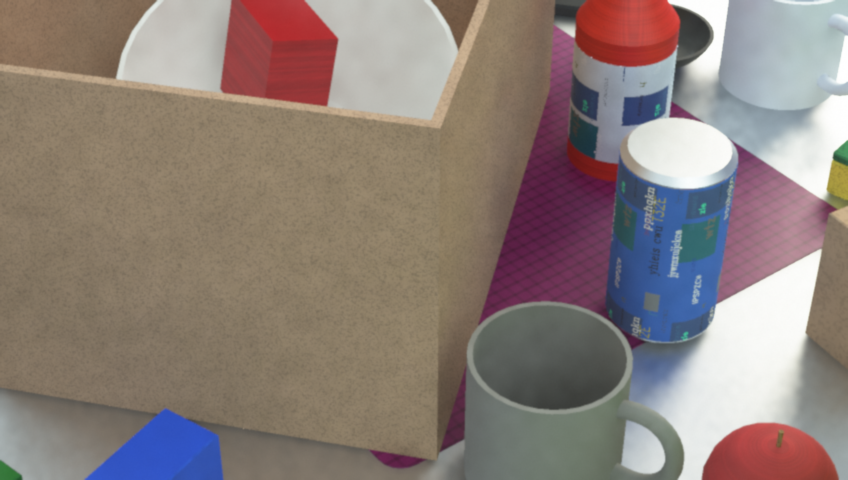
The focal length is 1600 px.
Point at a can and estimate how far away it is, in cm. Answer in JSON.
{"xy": [669, 229], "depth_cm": 89.1}
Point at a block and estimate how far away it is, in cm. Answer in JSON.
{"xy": [278, 52], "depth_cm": 89.9}
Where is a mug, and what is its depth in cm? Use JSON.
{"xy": [554, 377], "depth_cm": 88.2}
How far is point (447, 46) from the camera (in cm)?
92.9
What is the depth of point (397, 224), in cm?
77.8
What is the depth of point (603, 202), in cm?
105.8
